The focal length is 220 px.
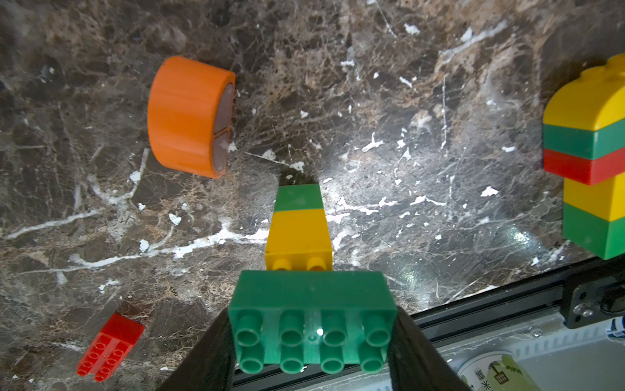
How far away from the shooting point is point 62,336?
0.731 ft

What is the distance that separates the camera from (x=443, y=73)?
0.143 meters

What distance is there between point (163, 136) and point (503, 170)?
239 millimetres

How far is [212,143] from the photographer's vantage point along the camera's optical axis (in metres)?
0.120

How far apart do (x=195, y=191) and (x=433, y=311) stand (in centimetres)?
26.2

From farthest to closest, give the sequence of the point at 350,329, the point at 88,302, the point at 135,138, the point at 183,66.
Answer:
the point at 88,302 > the point at 135,138 > the point at 183,66 > the point at 350,329

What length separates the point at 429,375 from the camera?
6.2 cm

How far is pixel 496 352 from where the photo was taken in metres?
0.259

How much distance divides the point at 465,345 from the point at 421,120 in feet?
0.848

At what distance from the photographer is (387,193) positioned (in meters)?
0.176

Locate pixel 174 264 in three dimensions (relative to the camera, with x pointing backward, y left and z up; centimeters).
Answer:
(-19.3, 11.9, -5.7)

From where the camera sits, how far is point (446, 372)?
0.202 ft

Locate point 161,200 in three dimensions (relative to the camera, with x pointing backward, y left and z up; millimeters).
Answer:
(-168, 115, -3)

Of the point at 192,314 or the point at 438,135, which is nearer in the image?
the point at 438,135

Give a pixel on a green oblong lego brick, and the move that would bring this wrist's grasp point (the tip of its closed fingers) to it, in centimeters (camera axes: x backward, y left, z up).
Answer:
[312,321], offset (1.5, -0.1, 0.7)

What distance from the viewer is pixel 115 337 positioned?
200 mm

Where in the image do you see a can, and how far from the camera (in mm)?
(497, 376), 248 mm

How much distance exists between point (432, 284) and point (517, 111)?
0.511ft

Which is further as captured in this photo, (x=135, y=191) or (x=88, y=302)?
(x=88, y=302)
